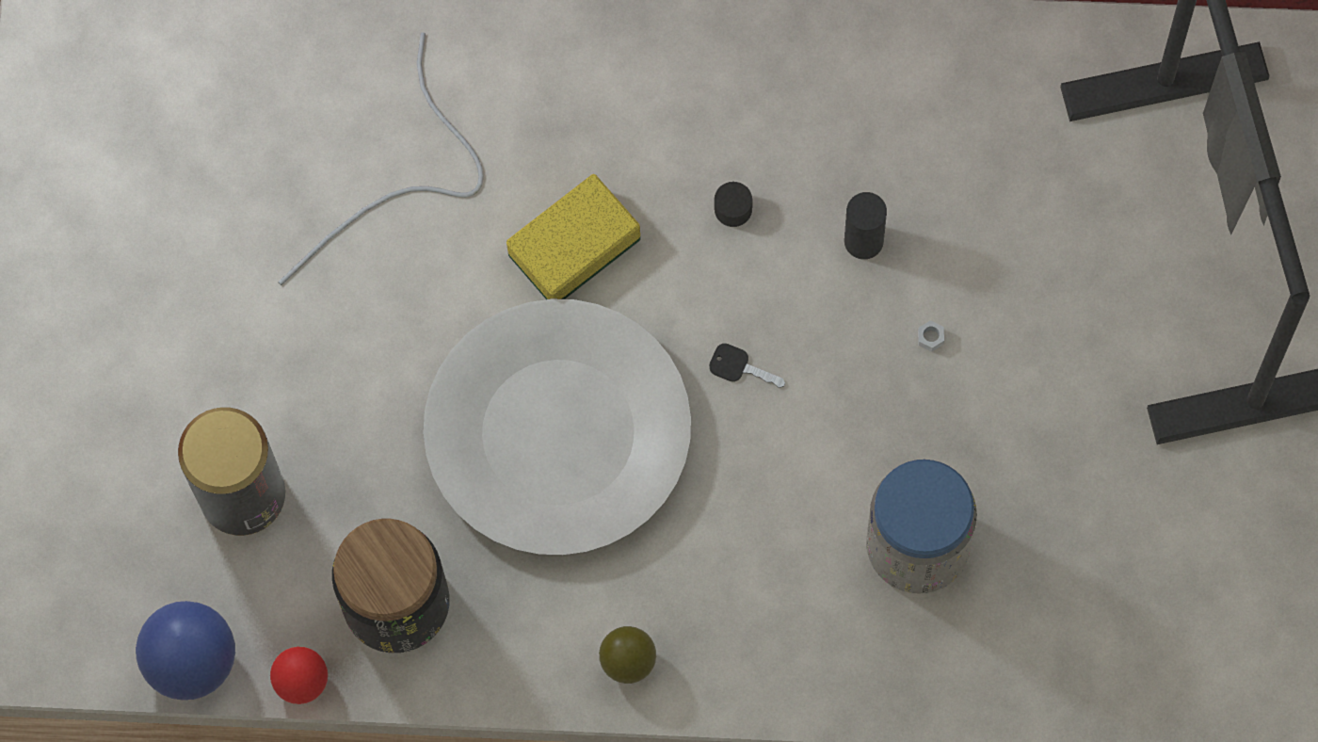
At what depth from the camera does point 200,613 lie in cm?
280.3

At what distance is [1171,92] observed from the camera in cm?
297.0

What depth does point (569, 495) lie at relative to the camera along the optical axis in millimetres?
2887

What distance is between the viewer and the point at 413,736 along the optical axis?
3.659m

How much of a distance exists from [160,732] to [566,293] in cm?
93.4

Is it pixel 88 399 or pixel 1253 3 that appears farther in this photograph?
pixel 1253 3

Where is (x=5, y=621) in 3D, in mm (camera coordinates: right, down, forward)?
(-492, 188, 2869)

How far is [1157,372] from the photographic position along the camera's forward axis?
2.912 meters

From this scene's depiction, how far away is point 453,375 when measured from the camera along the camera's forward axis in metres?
2.905

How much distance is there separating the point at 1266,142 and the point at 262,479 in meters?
0.765

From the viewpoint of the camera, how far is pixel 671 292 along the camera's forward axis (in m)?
2.940

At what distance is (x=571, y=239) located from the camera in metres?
2.922

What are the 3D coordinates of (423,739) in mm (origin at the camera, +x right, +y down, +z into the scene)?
(-226, 354, 3658)

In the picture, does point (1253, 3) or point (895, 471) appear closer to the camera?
point (895, 471)

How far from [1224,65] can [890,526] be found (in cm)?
40.9

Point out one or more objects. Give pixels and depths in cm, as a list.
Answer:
- cylinder [865,225]: 288.3 cm
- jar [391,586]: 276.5 cm

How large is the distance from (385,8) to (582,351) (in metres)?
0.330
